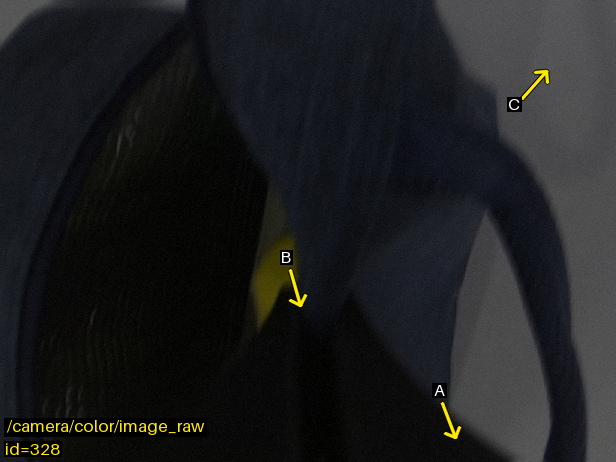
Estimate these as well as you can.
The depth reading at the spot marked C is 283mm.
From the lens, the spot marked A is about 68mm away.
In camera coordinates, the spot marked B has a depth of 109mm.
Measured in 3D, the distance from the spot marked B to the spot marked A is 46mm.
